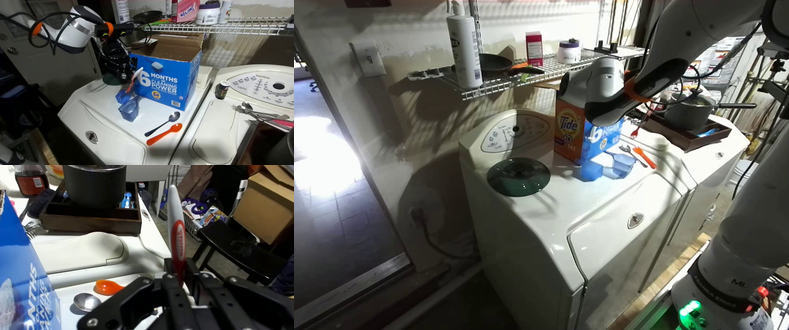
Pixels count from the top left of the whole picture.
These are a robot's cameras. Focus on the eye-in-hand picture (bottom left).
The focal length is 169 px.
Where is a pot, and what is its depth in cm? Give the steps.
Position in the image: (93, 185)
Endpoints: (66, 187), (125, 187)
Size in the image = 125 - 66 = 59 px
True size: about 17.8 cm
Depth = focal length * true size / size in the image = 169 * 17.8 / 59 = 51.0 cm
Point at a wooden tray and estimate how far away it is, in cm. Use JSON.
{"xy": [92, 221], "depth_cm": 51.1}
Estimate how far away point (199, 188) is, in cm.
219.7
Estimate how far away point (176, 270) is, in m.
0.155
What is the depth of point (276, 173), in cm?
137.0
